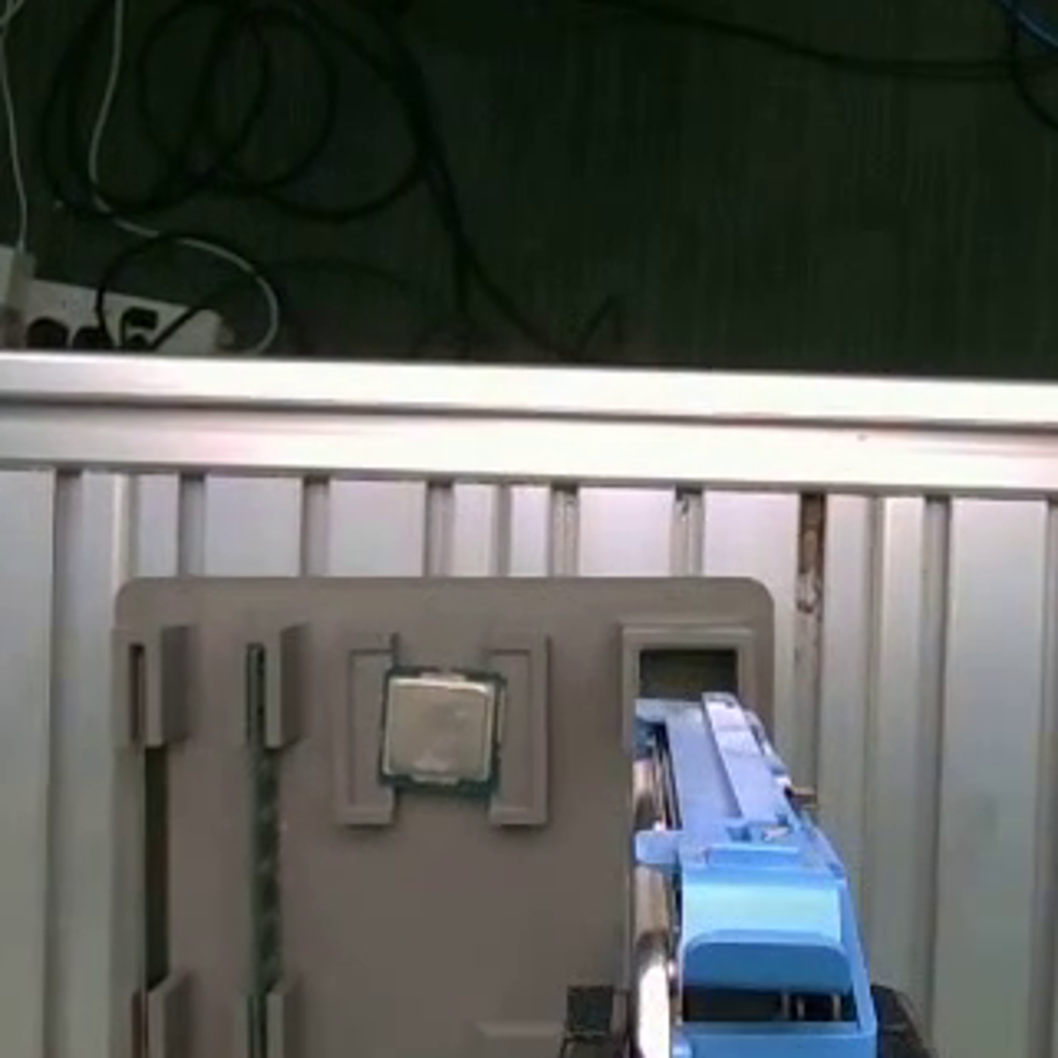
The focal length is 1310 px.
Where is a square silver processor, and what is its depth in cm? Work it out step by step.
Position in the image: (436, 716)
Edge pixels: (382, 726), (497, 733)
Size in pixels = √((497 − 382)² + (733 − 726)²) = 115 px
True size ≈ 3.6 cm
Distance from the camera = focal length × true size / size in pixels = 1310 × 3.6 / 115 = 41.0 cm
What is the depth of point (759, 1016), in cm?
13.4
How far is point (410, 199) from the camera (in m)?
1.258
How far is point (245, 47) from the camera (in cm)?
126.2
